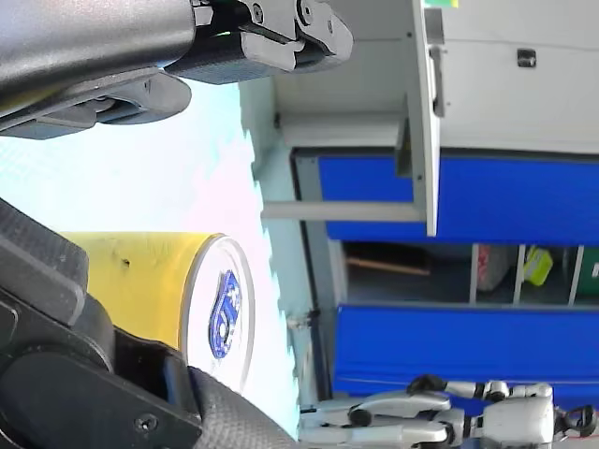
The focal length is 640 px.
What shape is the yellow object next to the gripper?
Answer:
A cylinder
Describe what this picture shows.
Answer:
A sideways view from a gripper shows its dark fingers on either side of a yellow can on a pale surface, with a white and blue room and a robotic arm behind.
what's the gap in depth from the can at (140, 281) to point (317, 291)
Don't use digits.
Answer:
two hundred seventy centimetres
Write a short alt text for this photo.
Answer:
A robot gripper reaches around a yellow can, with blue panels and shelves in the background.
